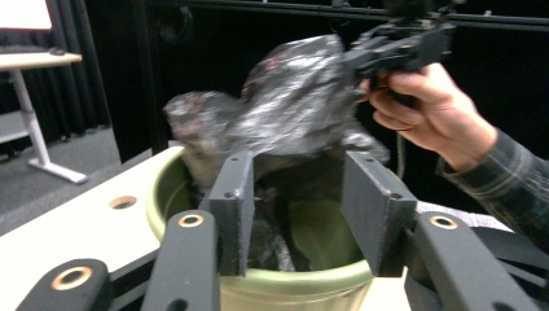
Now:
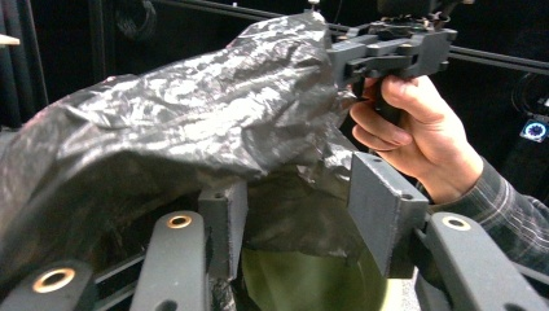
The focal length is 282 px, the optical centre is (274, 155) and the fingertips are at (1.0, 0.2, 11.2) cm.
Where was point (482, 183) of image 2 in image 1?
[496, 151]
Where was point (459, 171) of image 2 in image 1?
[472, 142]
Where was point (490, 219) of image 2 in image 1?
[506, 183]
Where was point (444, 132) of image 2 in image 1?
[453, 110]
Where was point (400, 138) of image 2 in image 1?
[415, 118]
